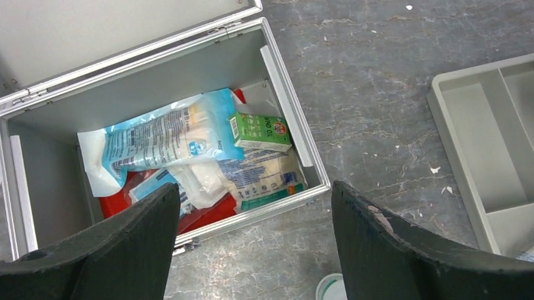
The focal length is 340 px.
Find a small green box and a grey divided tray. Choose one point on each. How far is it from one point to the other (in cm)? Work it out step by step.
Small green box: pixel (261, 133), depth ≈ 33.8 cm
Grey divided tray: pixel (514, 155), depth ≈ 35.8 cm
Offset across the image ≈ 27.2 cm
Depth offset = 35.8 − 33.8 = 2.0 cm
Total distance = √(offset across the image² + depth offset²) = √(27.2² + 2.0²) = 27.3 cm
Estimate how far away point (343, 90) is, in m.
0.394
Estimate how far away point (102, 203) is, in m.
0.362
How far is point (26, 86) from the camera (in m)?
0.318
